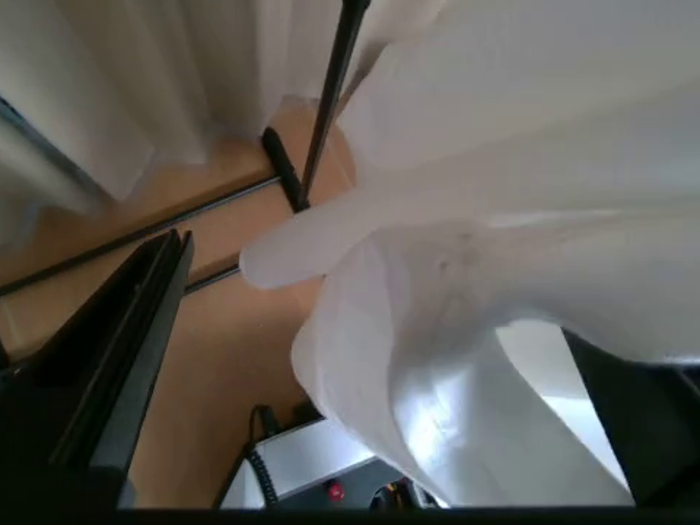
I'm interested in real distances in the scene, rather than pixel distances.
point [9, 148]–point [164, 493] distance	750 millimetres
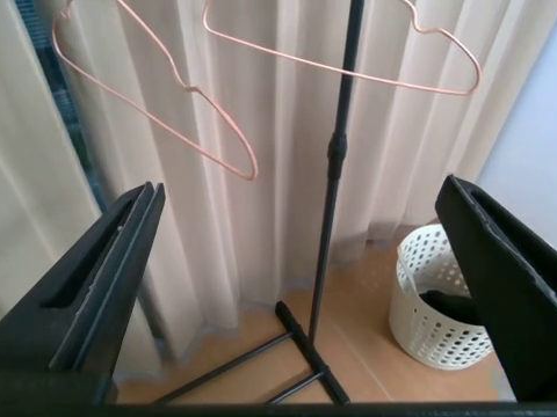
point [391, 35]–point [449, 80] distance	302 millimetres
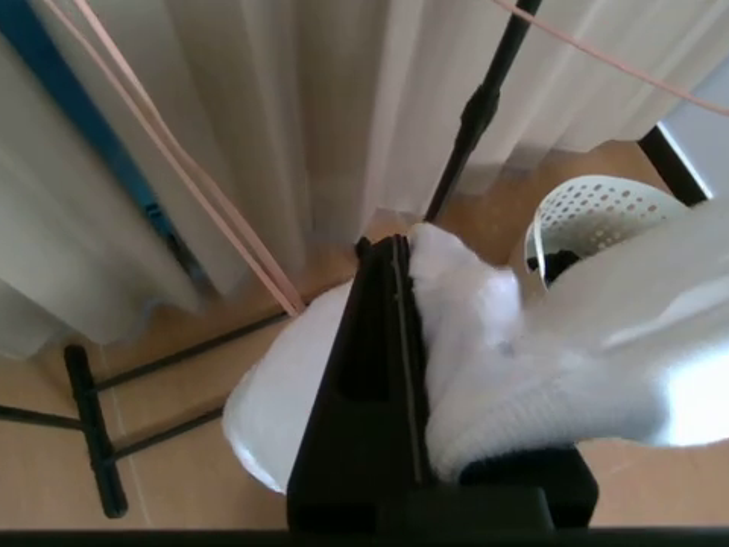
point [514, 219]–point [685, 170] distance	532 millimetres
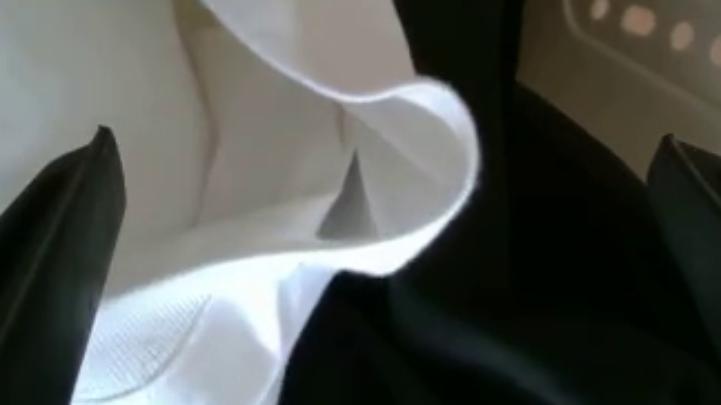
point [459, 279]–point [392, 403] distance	42 millimetres
